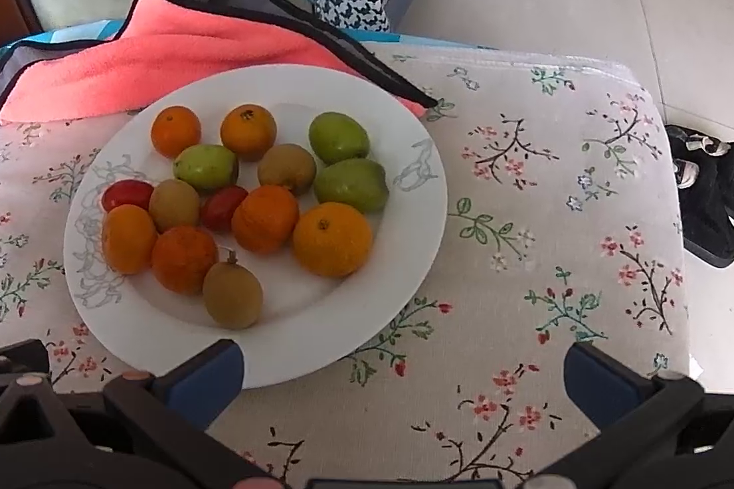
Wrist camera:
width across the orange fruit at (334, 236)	34 mm.
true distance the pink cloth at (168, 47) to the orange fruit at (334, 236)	198 mm.
